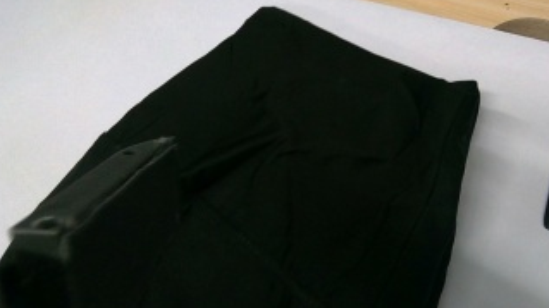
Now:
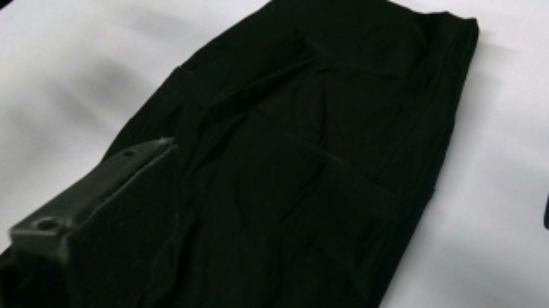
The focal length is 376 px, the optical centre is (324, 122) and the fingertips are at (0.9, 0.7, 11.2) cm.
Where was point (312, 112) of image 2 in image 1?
[275, 211]
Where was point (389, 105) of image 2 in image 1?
[375, 205]
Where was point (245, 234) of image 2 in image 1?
out of view
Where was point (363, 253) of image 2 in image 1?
out of view
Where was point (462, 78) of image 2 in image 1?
[462, 166]
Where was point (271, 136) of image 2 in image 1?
[222, 241]
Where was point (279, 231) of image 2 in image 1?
out of view
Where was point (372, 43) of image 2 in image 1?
[350, 108]
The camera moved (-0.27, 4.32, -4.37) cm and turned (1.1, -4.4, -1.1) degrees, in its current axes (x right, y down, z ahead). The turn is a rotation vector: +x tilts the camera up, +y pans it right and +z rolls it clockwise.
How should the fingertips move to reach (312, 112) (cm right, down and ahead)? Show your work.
In image 1: (275, 211)
Lens distortion: small
Without the rotation = (275, 211) rotated by (-1.1, 4.4, 1.1) degrees = (302, 217)
Shift in y = 217 - 112 = 105 px
Pixels from centre = 217 - 122 = 95 px
Depth = (focal length * move down - pixels from centre * move ahead) / shift = (376 * 4.32 - 95 * (-4.37)) / 105 = (1624.32 - (-415.15)) / 105 = 2039.47 / 105 = 19.4 cm
Right of the camera = (x - centre x) * depth / focal length = (312 - 324) * 19.4 / 376 = -0.6 cm
Down from the camera = (y - centre y) * depth / focal length = (112 - 122) * 19.4 / 376 = -0.5 cm
Offset = (right, down, depth) - fingertips = (-0.6, -0.5, 19.4) - (0.9, 0.7, 11.2) = (-1.5, -1.2, 8.2) cm
If I closed now, would that point be between the fingertips? no
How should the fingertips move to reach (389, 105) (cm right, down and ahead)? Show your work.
In image 1: (375, 205)
Lens distortion: small
Without the rotation = (375, 205) rotated by (-1.1, 4.4, 1.1) degrees = (403, 215)
Shift in y = 215 - 105 = 110 px
Pixels from centre = 215 - 122 = 93 px
Depth = (focal length * move down - pixels from centre * move ahead) / shift = (376 * 4.32 - 93 * (-4.37)) / 110 = (1624.32 - (-406.41)) / 110 = 2030.73 / 110 = 18.5 cm
Right of the camera = (x - centre x) * depth / focal length = (389 - 324) * 18.5 / 376 = 3.2 cm
Down from the camera = (y - centre y) * depth / focal length = (105 - 122) * 18.5 / 376 = -0.8 cm
Offset = (right, down, depth) - fingertips = (3.2, -0.8, 18.5) - (0.9, 0.7, 11.2) = (2.3, -1.5, 7.3) cm
If I closed now, would that point be between the fingertips? no
